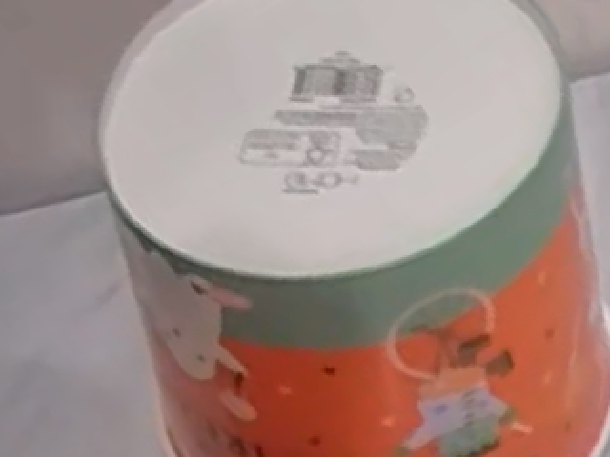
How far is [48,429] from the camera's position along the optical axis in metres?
0.473

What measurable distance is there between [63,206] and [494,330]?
251mm

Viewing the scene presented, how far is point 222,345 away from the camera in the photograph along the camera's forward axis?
0.351 m

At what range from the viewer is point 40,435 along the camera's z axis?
1.549 ft

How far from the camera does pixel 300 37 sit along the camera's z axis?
0.388 metres

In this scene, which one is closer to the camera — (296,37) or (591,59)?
(296,37)

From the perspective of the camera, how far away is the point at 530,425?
0.385 m

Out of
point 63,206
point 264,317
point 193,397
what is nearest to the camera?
point 264,317

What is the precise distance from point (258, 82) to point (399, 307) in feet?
0.288

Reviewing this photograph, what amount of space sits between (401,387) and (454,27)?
0.348ft

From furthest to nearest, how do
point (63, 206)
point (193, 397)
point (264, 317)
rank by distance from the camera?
point (63, 206), point (193, 397), point (264, 317)

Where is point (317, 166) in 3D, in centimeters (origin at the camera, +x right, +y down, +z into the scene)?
(0.4, -1.7, 36.0)

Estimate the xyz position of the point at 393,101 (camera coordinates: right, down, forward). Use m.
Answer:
(0.025, -0.036, 0.367)

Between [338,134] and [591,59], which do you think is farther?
[591,59]

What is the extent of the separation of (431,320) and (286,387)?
0.154 feet

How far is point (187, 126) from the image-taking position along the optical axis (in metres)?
0.372

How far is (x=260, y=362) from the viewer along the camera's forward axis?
351 millimetres

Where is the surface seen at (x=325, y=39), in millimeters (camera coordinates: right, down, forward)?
(6, -56, 386)

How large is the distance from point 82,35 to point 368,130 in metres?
0.189

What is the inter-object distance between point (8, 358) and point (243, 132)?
176 mm

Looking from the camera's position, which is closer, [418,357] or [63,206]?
[418,357]

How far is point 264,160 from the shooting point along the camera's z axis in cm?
36.5

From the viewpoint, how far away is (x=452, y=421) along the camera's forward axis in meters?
0.365
